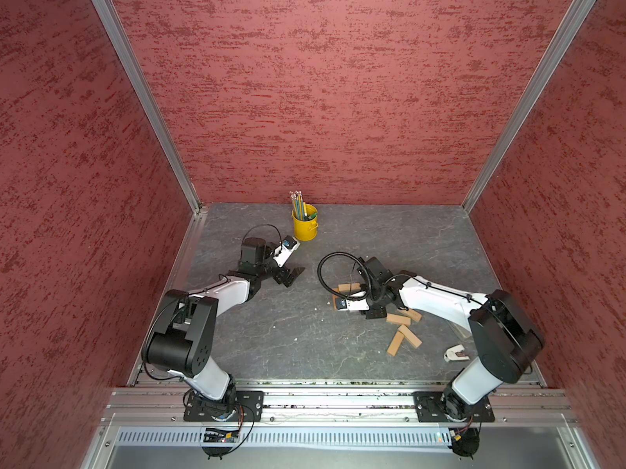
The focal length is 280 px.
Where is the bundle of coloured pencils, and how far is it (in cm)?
(299, 206), 104.3 cm
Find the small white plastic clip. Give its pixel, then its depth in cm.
(452, 353), 82.7 cm
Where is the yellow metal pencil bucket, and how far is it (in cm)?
(306, 230), 106.9 cm
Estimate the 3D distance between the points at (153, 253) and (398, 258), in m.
0.867
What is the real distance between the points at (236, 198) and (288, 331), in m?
0.636
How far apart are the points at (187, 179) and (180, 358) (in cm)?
85.8
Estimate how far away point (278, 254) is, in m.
0.820
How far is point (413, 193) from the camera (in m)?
1.212
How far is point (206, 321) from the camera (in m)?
0.476
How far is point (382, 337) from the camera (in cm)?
88.2
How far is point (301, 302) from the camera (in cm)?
95.3
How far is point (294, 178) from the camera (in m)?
1.157
